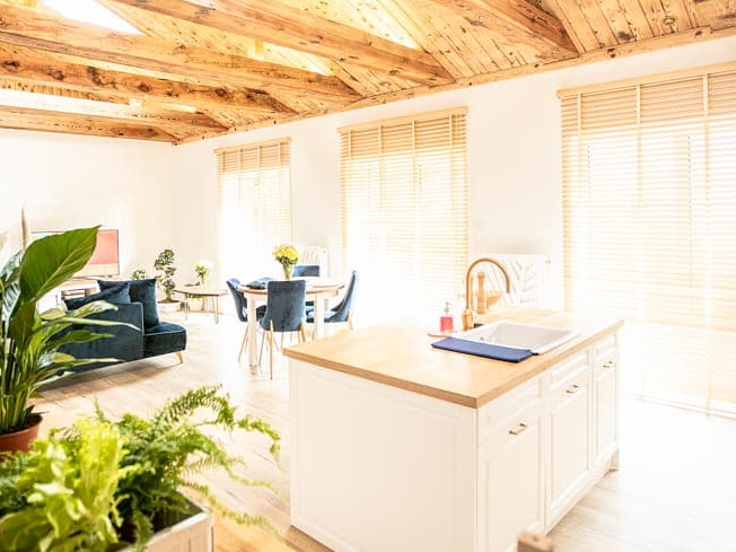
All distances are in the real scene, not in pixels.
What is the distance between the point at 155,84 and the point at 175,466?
19.5 feet

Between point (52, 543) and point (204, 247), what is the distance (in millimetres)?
8073

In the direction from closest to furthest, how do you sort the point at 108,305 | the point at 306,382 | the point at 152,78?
the point at 108,305 → the point at 306,382 → the point at 152,78

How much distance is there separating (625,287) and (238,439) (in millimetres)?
3101

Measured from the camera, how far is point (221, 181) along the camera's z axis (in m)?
8.08

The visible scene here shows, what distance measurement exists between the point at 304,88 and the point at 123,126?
4140 millimetres

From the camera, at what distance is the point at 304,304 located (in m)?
5.04

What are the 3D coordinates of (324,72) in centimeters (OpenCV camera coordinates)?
(-48, -224, 603)

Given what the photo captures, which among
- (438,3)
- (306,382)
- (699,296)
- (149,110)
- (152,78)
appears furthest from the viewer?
(149,110)

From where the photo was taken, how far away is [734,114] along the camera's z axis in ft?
12.3

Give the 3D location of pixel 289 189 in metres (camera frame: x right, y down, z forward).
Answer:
(-1.01, -1.12, 7.04)

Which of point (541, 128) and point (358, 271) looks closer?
point (541, 128)

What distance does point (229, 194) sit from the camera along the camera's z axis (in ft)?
26.2

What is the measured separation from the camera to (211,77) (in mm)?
5079

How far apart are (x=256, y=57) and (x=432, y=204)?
235 cm

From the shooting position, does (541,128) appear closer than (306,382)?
No

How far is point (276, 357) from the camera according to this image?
5.57 metres

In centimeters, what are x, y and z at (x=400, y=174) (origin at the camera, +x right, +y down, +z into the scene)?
(34, -107, 579)

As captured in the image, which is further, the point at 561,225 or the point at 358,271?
the point at 358,271

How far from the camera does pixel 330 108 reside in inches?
254

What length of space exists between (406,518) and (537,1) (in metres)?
3.70

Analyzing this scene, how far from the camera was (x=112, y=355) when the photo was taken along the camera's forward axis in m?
4.88

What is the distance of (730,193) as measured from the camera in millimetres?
3803
